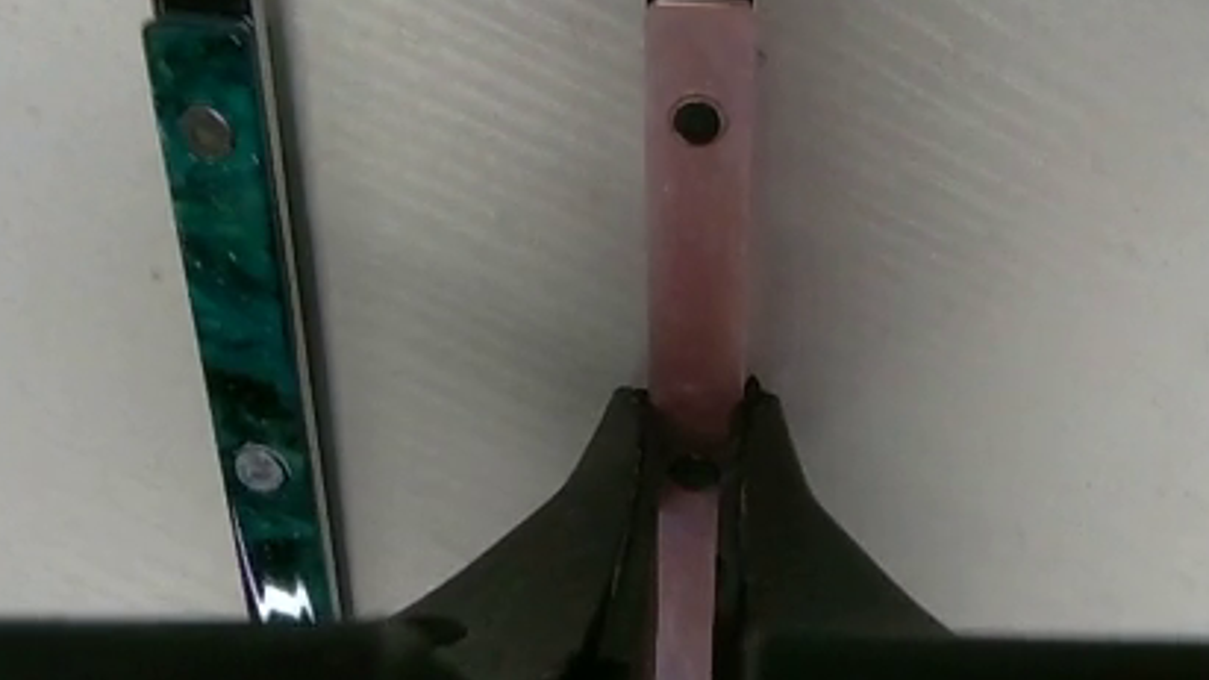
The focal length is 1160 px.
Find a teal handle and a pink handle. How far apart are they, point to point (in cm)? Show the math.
Teal handle: pixel (207, 60), depth ≈ 12.5 cm
Pink handle: pixel (704, 39), depth ≈ 12.2 cm
Difference across the image ≈ 5.4 cm
Depth difference = 12.5 - 12.2 = 0.3 cm
Straight-line distance = √(difference across the image² + depth difference²) = √(5.4² + 0.3²) = 5.4 cm
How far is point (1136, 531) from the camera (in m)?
0.15
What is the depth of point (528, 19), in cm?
12.9
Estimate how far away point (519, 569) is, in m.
0.09
